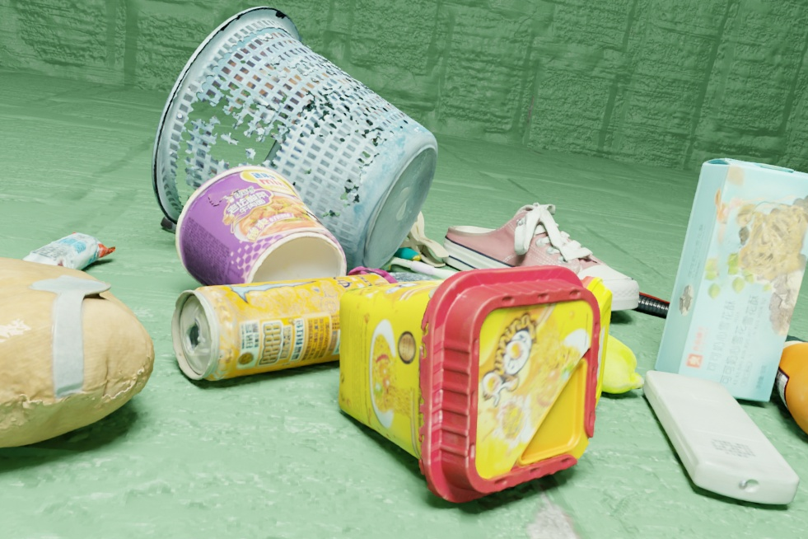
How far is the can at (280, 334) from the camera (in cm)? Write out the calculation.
Edges: (177, 301), (388, 283)
Actual size ~ 14.0 cm
Apparent size = sqrt((388 - 177)**2 + (301 - 283)**2) = 212 px
Focal length ~ 760 px
Depth = focal length * actual size / apparent size = 760 * 14.0 / 212 = 50.2 cm
